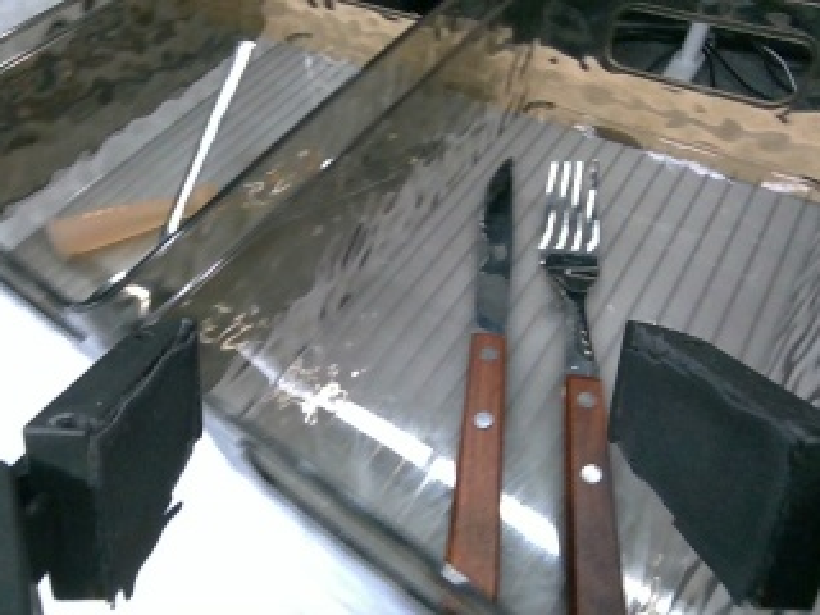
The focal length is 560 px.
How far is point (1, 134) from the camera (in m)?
0.28
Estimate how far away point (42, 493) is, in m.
0.06
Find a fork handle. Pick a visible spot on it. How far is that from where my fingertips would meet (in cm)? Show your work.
Where the fingertips would meet: pixel (394, 340), depth ~ 11.2 cm
Fork handle: pixel (590, 495), depth ~ 17.7 cm
Forward = object depth - fingertip depth = 17.7 - 11.2 = 6.5 cm
Right of the fingertips ~ 6.8 cm
Down from the fingertips ~ 5.3 cm
Total distance = sqrt(forward**2 + right**2 + down**2) = sqrt(6.5**2 + 6.8**2 + 5.3**2) = 10.8 cm
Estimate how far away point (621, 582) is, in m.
0.16
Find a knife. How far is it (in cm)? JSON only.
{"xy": [472, 549], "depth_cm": 16.9}
